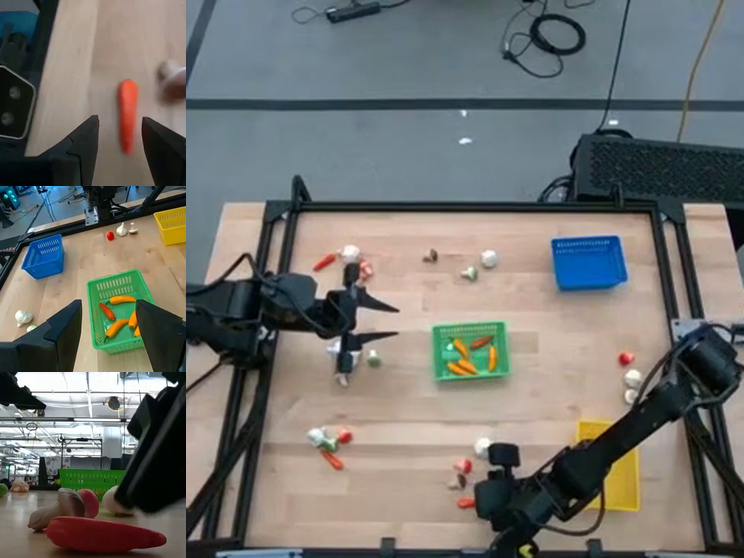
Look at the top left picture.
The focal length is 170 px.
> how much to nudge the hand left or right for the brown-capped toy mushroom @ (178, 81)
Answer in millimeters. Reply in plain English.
The side-to-side move that centers the gripper on the brown-capped toy mushroom @ (178, 81) is 38 mm right.
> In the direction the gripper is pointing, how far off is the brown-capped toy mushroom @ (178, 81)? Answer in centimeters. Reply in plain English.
The fingertips would draw even with the brown-capped toy mushroom @ (178, 81) after a forward move of 1.4 cm.
